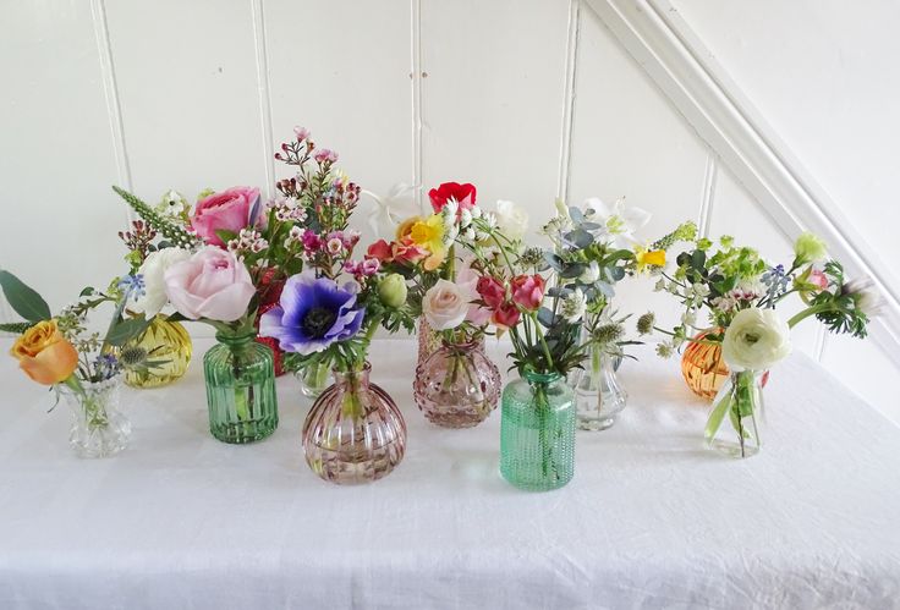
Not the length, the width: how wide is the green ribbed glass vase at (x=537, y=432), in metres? Roughly 0.061 m.
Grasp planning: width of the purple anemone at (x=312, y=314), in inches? The purple anemone at (x=312, y=314): about 3.1 in.
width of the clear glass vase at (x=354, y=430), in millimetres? Around 87 mm, I'd say.
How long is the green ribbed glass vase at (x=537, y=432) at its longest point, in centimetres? I make the green ribbed glass vase at (x=537, y=432) about 9.7 cm.
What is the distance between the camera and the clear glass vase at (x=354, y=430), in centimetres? It's about 73.1 cm away.
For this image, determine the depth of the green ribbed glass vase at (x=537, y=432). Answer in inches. The green ribbed glass vase at (x=537, y=432) sits about 28.2 in away.
